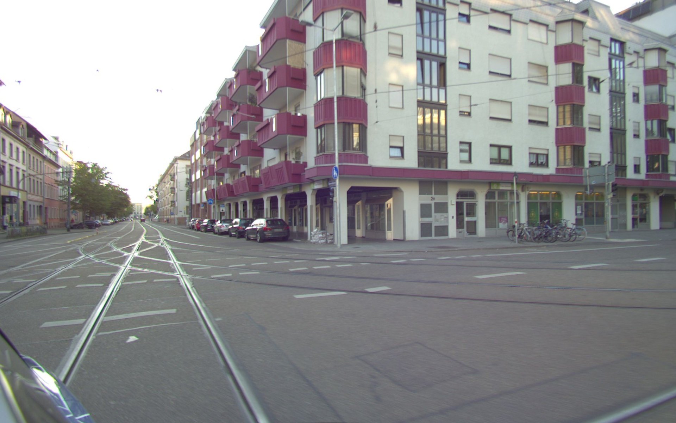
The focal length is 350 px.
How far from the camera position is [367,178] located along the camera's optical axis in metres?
18.6

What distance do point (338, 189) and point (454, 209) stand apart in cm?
820

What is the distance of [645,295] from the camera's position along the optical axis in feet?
20.9

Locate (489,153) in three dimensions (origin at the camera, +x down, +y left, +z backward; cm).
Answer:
(-340, -971, -2181)

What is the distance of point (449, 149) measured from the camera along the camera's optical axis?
68.0 ft

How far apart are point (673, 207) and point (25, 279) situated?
47.7m

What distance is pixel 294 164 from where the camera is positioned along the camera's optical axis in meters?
20.5

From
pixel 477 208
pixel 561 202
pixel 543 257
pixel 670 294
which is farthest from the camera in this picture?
pixel 561 202

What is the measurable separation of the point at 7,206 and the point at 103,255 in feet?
116

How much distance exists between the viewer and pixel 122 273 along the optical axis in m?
10.1

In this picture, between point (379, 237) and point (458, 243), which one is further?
point (379, 237)

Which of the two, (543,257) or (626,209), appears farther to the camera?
(626,209)

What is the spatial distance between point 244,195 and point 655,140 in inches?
1368

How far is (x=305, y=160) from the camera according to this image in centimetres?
2116

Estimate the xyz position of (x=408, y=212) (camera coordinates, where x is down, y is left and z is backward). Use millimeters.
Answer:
(138, -4193, -19515)

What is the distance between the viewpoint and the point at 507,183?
72.8 ft

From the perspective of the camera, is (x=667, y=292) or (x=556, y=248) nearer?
(x=667, y=292)

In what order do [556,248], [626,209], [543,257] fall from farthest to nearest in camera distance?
[626,209], [556,248], [543,257]

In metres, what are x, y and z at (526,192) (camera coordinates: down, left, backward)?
(-1.10, -12.69, -23.05)

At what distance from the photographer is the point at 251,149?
91.1 ft

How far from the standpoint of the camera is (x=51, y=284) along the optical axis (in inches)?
329

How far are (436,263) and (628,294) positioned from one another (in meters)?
4.84

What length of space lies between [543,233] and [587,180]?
7.80 metres
